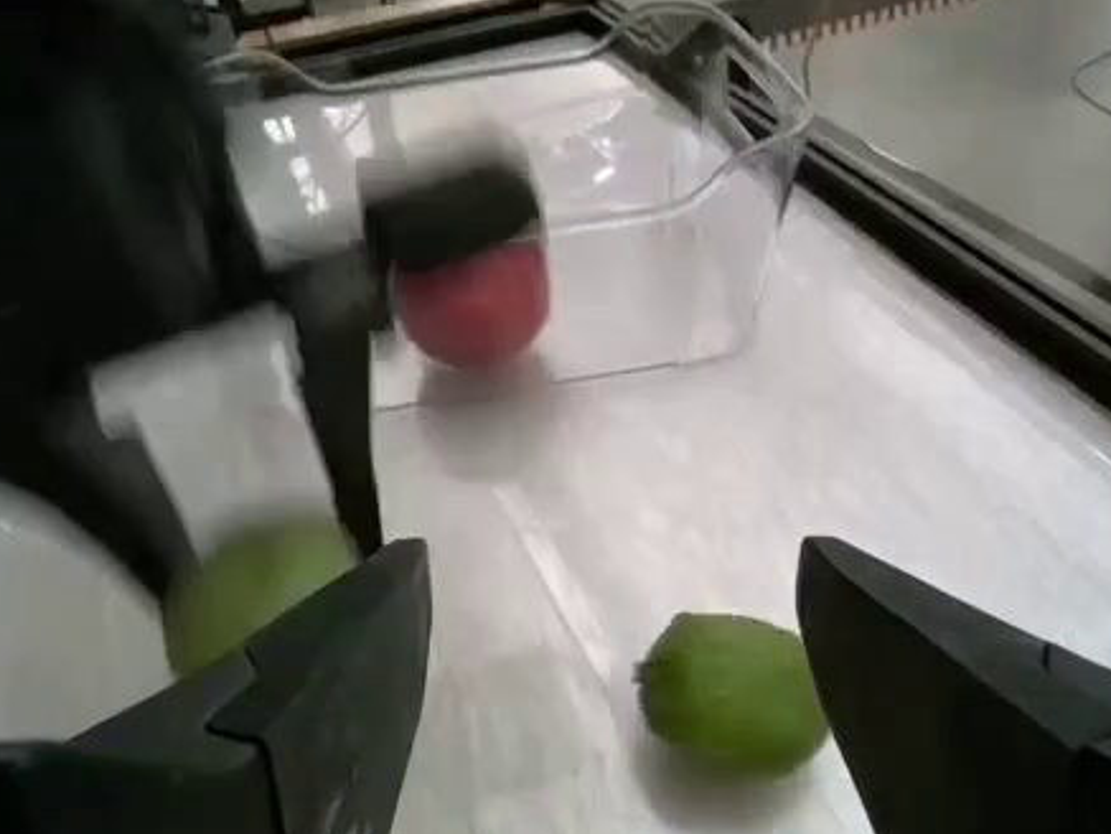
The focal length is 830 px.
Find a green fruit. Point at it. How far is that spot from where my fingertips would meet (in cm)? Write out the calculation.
Where the fingertips would meet: at (622, 581), depth ≈ 10.9 cm
Green fruit: at (723, 675), depth ≈ 22.9 cm
Ahead = object depth − fingertip depth = 22.9 − 10.9 = 12.0 cm
Right of the fingertips ≈ 4.0 cm
Down from the fingertips ≈ 4.6 cm
Straight-line distance = √(ahead² + right² + down²) = √(12.0² + 4.0² + 4.6²) = 13.5 cm
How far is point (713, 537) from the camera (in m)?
0.303
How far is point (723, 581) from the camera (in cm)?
28.9
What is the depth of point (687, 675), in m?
0.231
